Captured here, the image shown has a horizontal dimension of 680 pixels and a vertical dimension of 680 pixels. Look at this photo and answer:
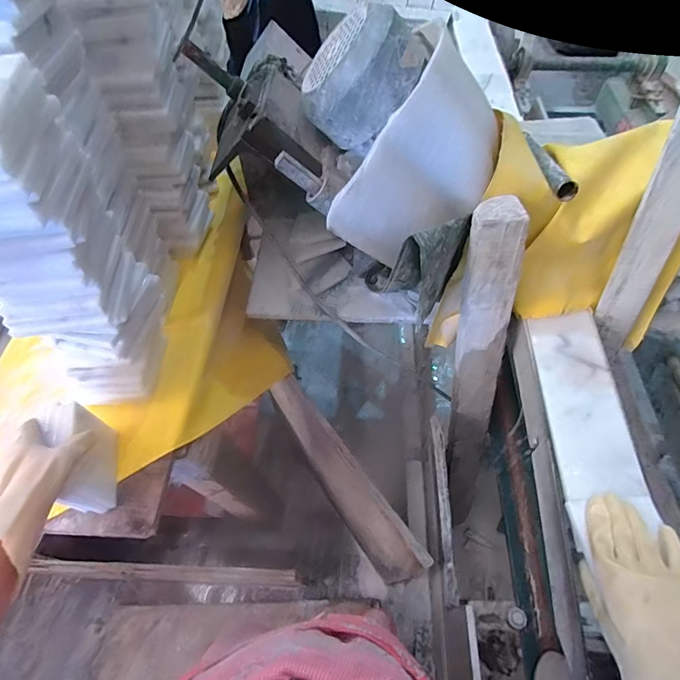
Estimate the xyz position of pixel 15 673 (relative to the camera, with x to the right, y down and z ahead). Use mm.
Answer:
(-808, 828, 1028)

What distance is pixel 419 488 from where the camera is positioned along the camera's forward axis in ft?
3.52

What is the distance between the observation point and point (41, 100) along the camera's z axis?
0.33m

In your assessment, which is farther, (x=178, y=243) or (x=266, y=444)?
(x=266, y=444)

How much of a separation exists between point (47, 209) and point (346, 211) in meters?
0.31

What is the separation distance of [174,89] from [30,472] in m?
0.52

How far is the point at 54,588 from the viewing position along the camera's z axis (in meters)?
1.14

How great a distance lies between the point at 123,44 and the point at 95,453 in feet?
1.58

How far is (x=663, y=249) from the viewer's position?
58.0 centimetres

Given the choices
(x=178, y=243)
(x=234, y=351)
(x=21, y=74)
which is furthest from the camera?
(x=234, y=351)

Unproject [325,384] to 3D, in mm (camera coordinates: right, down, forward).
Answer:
(-51, 159, 1473)

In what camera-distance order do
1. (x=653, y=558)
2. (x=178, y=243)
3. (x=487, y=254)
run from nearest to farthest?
(x=653, y=558) → (x=487, y=254) → (x=178, y=243)

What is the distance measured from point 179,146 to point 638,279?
2.333 ft

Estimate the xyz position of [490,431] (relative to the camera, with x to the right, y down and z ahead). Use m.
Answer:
(0.319, 0.195, 0.877)

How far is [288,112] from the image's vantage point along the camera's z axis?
21.92 inches

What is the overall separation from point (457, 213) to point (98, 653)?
1.34 meters

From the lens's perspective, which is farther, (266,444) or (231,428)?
(266,444)

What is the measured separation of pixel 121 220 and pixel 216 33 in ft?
1.54

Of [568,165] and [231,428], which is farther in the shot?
[231,428]

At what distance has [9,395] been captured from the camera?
0.58 meters

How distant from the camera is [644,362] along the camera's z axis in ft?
4.34

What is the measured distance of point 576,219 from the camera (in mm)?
569

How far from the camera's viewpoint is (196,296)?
682 millimetres
